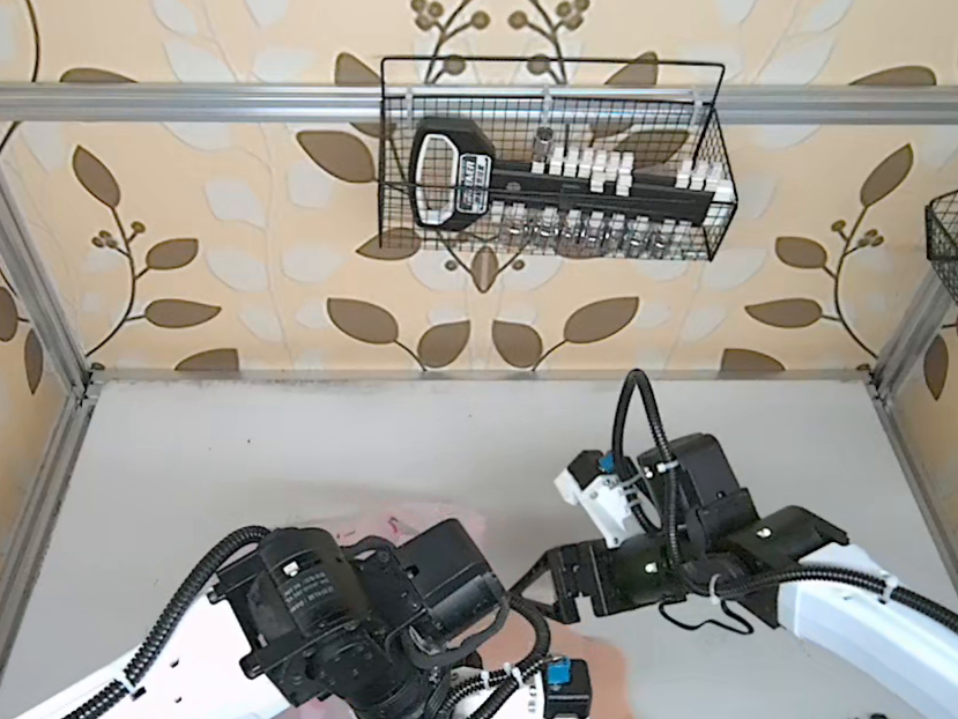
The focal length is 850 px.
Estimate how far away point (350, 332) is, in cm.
120.6
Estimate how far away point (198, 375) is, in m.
1.243
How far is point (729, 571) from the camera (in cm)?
60.6
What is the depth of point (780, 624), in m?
0.604
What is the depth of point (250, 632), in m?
0.427
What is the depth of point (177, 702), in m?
0.415
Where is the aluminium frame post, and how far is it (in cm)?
(76, 360), 123.9 cm
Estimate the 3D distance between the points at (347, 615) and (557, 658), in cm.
16.1
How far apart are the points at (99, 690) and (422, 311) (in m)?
0.837
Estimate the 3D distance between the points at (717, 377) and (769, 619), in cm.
72.8
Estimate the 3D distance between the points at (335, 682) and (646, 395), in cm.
35.5
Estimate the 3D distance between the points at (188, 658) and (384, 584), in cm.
11.9
